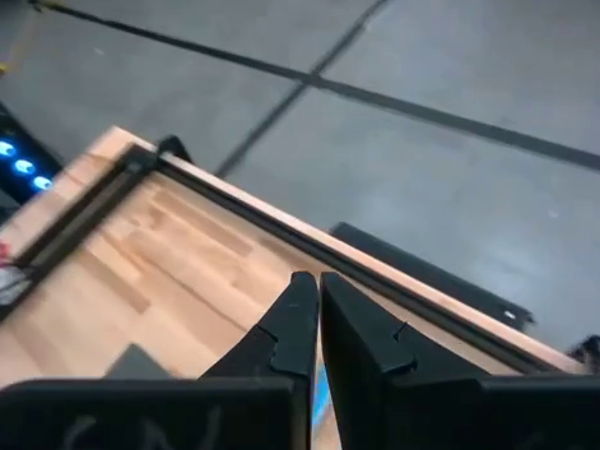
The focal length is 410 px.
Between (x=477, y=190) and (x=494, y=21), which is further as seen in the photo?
(x=494, y=21)

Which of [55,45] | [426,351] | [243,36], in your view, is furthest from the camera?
[55,45]

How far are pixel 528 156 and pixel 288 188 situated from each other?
37.55 inches

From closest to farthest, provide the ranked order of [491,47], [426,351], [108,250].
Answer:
[426,351], [108,250], [491,47]

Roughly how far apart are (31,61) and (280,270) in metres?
3.361

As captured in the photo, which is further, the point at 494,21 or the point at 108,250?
the point at 494,21

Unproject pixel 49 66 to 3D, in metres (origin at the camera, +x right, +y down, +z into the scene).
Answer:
(-1.800, -1.133, 2.888)

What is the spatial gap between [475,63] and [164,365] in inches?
78.91

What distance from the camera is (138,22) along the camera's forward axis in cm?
296.4

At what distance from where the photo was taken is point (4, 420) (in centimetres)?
3.4

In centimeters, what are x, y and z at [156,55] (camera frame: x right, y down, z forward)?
(-93.5, -109.9, 264.9)

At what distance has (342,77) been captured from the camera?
2134 mm

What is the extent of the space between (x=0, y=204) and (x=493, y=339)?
180.8 centimetres

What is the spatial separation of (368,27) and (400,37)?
217mm

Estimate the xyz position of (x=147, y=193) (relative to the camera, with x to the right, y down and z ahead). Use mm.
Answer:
(-275, -57, 736)

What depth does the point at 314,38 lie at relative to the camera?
237.3 cm

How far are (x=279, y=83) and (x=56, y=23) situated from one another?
233.3 cm

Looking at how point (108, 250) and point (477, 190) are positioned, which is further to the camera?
point (477, 190)

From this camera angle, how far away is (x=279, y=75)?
2.250m

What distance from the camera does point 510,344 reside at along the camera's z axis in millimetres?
467

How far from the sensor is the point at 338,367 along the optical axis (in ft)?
0.288

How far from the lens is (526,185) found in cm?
156.5

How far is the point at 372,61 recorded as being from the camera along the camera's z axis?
215.4cm
